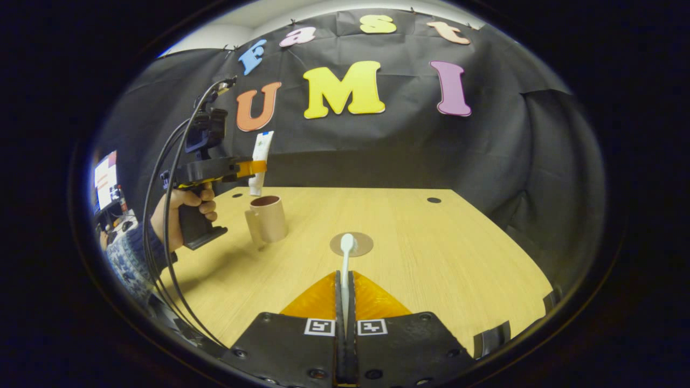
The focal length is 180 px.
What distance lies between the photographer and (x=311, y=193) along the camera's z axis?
0.714 metres

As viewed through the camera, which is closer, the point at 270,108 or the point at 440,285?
the point at 440,285

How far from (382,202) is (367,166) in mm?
215

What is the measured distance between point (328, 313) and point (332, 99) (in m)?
0.795

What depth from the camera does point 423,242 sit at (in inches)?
13.68

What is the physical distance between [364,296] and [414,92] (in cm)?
75.2

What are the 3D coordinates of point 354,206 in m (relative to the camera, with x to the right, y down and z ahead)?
(0.022, 0.031, 0.568)

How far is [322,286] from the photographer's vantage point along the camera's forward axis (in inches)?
4.43

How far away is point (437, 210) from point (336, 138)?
513mm

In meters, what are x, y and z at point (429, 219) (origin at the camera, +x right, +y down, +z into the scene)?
(0.232, 0.068, 0.449)

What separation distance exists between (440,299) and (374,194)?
52.6 centimetres

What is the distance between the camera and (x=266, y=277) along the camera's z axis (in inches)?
10.06

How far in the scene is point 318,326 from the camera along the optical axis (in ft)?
0.199

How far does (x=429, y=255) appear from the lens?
30.1cm

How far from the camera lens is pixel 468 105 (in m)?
0.466

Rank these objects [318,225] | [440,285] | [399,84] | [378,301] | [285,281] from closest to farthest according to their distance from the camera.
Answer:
[378,301], [440,285], [285,281], [318,225], [399,84]

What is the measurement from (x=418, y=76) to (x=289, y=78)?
619 millimetres

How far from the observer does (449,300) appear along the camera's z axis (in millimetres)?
184

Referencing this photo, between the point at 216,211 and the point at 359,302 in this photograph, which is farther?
the point at 216,211

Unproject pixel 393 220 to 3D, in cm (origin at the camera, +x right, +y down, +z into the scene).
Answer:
(12.6, 6.8, 46.3)

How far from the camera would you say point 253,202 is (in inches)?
14.61

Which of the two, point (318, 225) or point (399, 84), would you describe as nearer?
point (318, 225)

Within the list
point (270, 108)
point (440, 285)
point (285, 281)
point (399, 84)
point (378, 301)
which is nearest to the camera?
point (378, 301)
